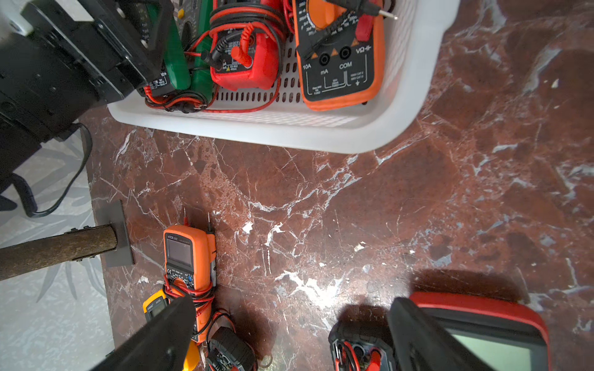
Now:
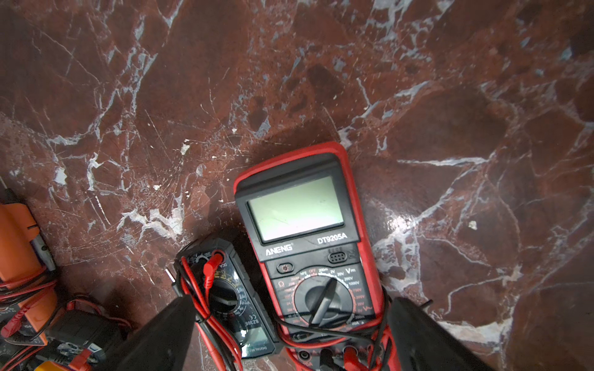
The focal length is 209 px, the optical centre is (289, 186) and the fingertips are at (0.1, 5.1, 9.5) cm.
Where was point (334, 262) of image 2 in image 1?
out of view
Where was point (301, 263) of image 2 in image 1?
out of view
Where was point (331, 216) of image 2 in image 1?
out of view
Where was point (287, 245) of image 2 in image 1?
out of view
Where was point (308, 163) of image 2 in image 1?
[504, 325]
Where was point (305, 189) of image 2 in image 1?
[498, 350]
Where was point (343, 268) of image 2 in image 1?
out of view
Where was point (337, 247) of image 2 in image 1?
out of view
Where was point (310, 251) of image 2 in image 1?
out of view
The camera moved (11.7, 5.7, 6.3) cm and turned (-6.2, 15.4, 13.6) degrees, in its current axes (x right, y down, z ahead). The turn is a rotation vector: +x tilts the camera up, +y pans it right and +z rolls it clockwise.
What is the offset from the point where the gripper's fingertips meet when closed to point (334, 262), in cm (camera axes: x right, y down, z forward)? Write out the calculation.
In image 1: out of view, so can't triangulate
Depth by eye ~ 15.3 cm
Right of the camera ~ 3.3 cm
Down from the camera ~ 5.2 cm
Offset = (right, down, depth) - fingertips = (3.3, 5.2, 15.3) - (0.1, 5.1, 9.5) = (3.2, 0.1, 5.8) cm
Is that point where the fingertips would close? no
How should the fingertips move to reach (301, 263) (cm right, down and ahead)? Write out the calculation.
In image 1: out of view, so can't triangulate
Depth by eye ~ 15.9 cm
Right of the camera ~ 0.9 cm
Down from the camera ~ 5.4 cm
Offset = (right, down, depth) - fingertips = (0.9, 5.4, 15.9) - (0.1, 5.1, 9.5) = (0.8, 0.3, 6.4) cm
Is that point where the fingertips would close? no
